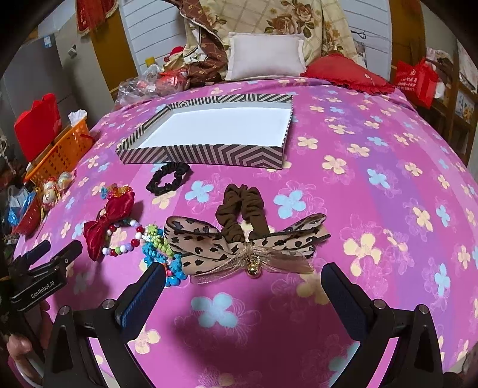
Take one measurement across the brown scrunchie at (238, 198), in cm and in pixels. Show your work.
Actual span ≈ 4.9 cm
Edge pixels: (216, 217), (263, 208)
Span in pixels = √((263 − 216)² + (217 − 208)²) = 48 px
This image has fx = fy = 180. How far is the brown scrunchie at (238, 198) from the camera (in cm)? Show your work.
Distance = focal length × actual span / span in pixels = 180 × 4.9 / 48 = 18.4 cm
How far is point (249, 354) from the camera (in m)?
0.116
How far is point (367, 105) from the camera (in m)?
0.380
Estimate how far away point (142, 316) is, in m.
0.072
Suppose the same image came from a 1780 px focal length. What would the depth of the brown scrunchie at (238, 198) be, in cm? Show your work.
Distance = focal length × actual span / span in pixels = 1780 × 4.9 / 48 = 181.7 cm
